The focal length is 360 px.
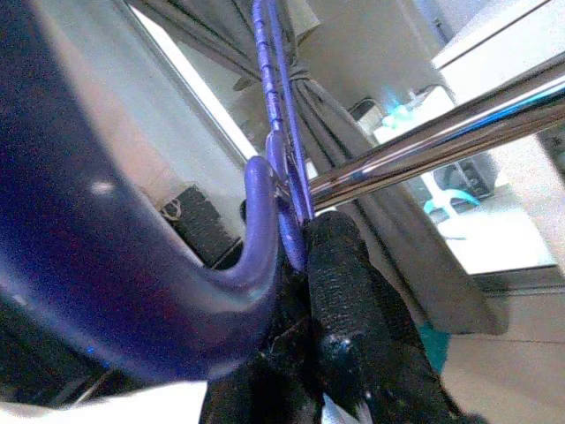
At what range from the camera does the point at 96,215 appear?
49 mm

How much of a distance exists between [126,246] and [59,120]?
20 millimetres

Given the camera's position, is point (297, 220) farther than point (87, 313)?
Yes

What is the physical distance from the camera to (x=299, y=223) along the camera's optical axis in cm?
8.8

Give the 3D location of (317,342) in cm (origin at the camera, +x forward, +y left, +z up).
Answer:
(6.0, -0.6, -2.3)

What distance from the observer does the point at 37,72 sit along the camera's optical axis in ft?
0.216

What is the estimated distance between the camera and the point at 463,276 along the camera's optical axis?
108.2 centimetres

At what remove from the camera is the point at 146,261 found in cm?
5.3

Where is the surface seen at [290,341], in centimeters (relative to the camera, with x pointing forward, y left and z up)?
(6.2, -0.1, -2.4)

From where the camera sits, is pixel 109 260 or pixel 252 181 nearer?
pixel 109 260

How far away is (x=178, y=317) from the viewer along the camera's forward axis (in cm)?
5.5

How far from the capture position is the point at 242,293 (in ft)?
0.210

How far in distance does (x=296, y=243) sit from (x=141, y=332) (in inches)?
1.50

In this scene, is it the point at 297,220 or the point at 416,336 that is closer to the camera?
the point at 416,336

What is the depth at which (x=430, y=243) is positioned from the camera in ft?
3.627

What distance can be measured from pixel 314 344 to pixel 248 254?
1.9cm

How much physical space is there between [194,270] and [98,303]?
0.054 feet

